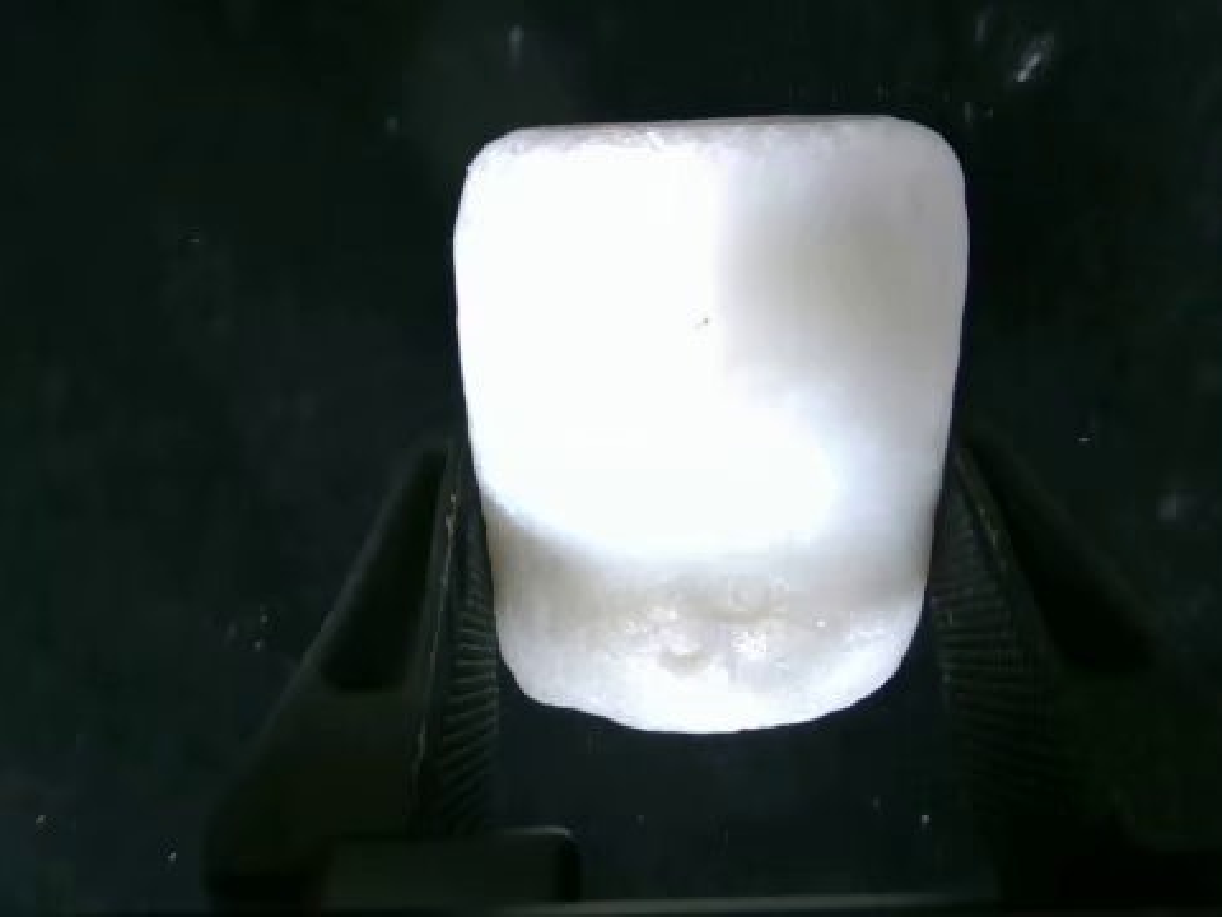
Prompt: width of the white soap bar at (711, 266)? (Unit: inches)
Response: Probably around 2.4 in.

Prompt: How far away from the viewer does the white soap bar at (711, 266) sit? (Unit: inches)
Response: Estimated at 3.6 in.

